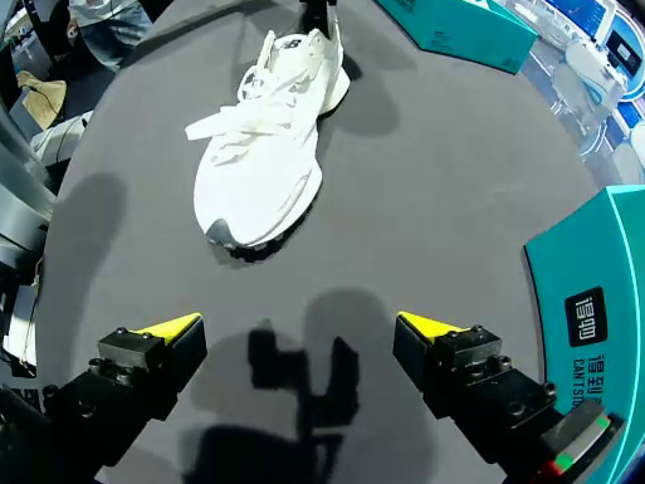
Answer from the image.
Query: From where the camera stands, is pixel (x=230, y=355) or pixel (x=402, y=112) closer?
Result: pixel (x=230, y=355)
Query: What's the camera's distance to pixel (x=221, y=254)? (Unit: meters) Leave out the unit.
Result: 0.232
Query: I'm trying to tell which is farther from the camera, pixel (x=237, y=238) or pixel (x=351, y=50).
Result: pixel (x=351, y=50)
